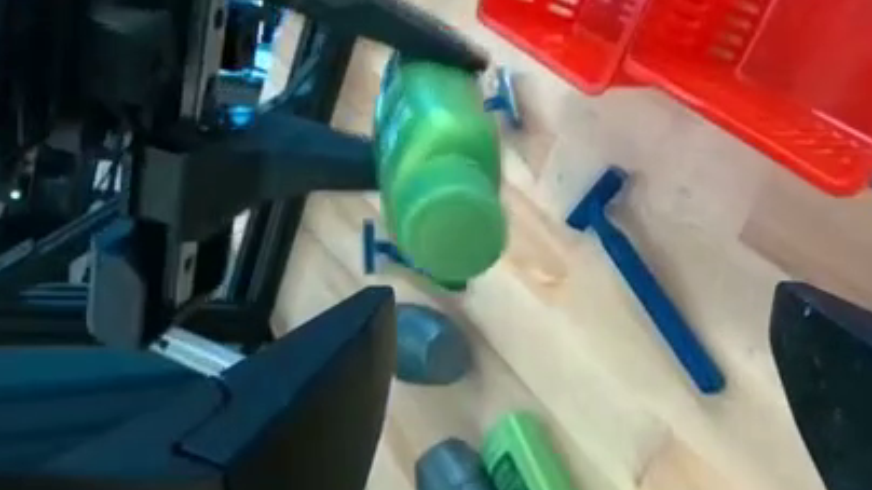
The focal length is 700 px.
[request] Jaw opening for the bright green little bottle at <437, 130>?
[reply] 1.0 inches
